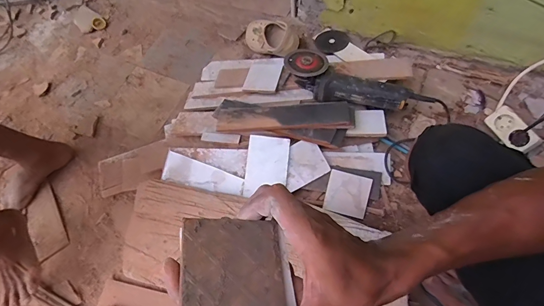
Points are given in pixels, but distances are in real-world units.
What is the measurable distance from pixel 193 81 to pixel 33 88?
50.0cm

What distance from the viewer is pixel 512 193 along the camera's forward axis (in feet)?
1.014

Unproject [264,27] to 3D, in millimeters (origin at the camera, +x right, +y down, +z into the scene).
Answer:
(-20, -337, 902)

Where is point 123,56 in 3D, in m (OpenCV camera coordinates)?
(-0.454, -0.294, 1.031)

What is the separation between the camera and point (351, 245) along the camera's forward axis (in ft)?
0.889

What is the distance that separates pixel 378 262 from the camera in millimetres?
273

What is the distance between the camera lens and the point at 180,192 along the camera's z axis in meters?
0.708

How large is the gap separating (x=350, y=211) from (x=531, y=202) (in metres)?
0.440

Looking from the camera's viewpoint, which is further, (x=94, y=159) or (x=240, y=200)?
(x=94, y=159)

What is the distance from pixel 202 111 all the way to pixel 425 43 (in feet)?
1.960

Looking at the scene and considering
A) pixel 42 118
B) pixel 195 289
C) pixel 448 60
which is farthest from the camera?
pixel 42 118

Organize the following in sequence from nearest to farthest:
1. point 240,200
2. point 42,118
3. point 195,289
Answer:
point 195,289 < point 240,200 < point 42,118

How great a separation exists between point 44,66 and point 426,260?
1188mm

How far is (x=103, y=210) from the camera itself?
32.21 inches

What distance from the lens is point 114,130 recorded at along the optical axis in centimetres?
91.4

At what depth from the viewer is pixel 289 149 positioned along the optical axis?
731mm

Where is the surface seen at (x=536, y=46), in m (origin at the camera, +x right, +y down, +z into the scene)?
(0.585, -0.235, 0.727)

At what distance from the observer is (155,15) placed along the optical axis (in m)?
1.085

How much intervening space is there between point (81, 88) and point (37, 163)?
0.281 metres

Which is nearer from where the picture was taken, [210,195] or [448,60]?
[210,195]

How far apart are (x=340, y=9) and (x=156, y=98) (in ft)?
1.820

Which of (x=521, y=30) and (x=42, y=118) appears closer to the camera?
(x=521, y=30)

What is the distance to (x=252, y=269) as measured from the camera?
0.269 metres
